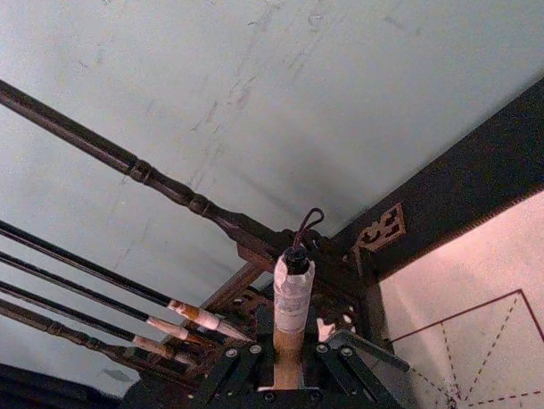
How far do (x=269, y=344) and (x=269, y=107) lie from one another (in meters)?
0.206

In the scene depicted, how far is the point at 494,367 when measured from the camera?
184 mm

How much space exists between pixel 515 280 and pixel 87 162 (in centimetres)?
37.9

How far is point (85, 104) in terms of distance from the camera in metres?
0.314

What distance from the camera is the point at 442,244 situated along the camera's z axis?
251mm

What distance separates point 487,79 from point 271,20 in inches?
6.62

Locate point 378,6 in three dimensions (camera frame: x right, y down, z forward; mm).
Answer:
(73, -135, 239)

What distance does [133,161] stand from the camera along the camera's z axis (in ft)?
0.684

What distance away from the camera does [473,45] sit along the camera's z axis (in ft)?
0.819

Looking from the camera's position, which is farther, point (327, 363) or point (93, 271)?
point (93, 271)

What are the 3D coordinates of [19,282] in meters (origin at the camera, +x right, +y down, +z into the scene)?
(-0.405, 0.125, 0.554)

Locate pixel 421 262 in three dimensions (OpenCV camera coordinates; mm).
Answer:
(110, 43, 259)

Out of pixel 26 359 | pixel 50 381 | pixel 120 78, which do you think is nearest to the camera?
pixel 120 78

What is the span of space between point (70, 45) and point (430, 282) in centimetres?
32.9

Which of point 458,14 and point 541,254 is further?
point 458,14

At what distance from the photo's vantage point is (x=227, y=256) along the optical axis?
1.479 ft

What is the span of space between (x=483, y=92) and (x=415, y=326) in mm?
185

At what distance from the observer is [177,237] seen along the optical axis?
43.3 cm

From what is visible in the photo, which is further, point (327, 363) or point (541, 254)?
point (541, 254)

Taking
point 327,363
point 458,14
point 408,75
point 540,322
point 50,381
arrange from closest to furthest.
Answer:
point 327,363
point 540,322
point 458,14
point 408,75
point 50,381

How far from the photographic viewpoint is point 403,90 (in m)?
0.277

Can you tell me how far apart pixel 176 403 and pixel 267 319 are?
0.973 ft

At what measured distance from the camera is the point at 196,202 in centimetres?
22.2
